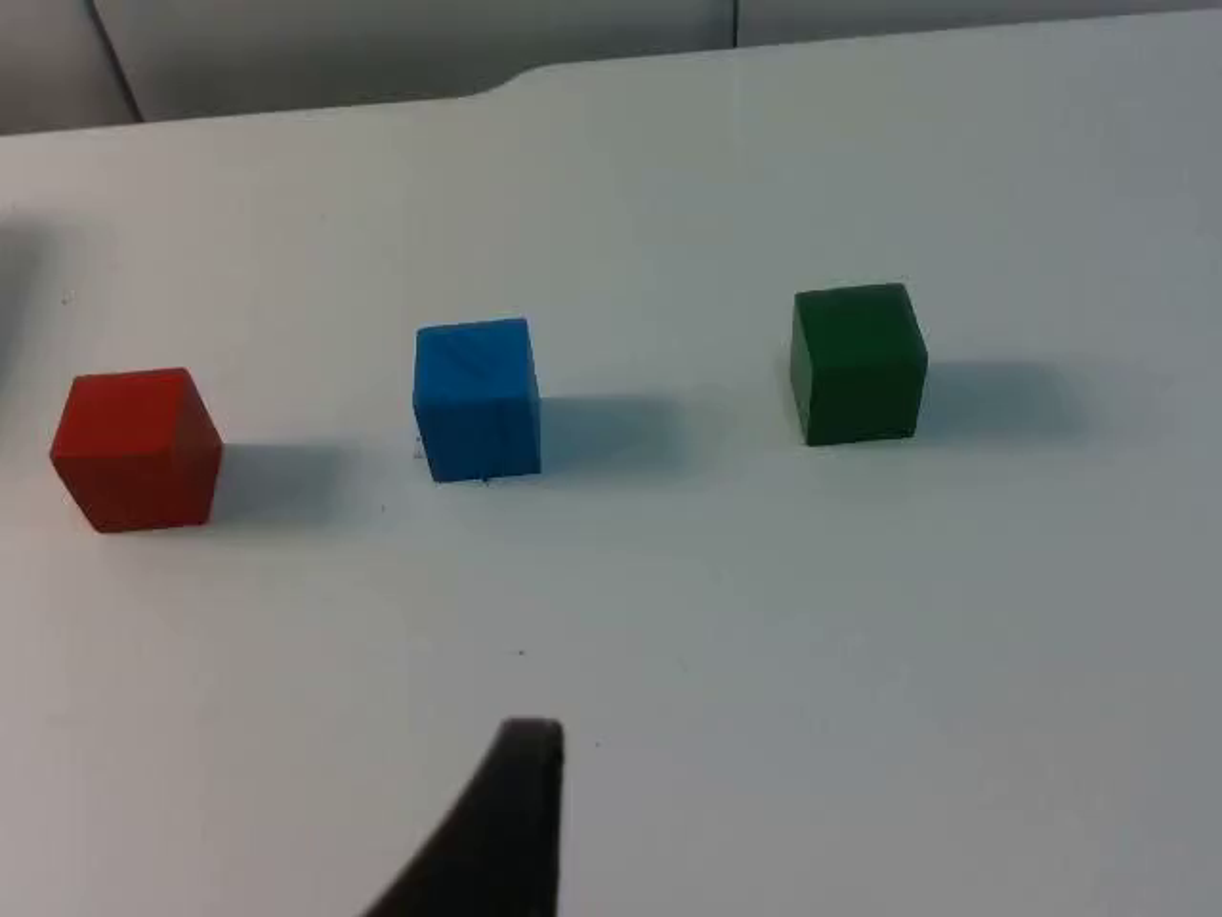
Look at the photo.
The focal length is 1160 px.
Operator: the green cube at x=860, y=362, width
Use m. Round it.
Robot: 0.06m
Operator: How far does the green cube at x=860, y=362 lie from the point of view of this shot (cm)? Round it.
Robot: 48cm
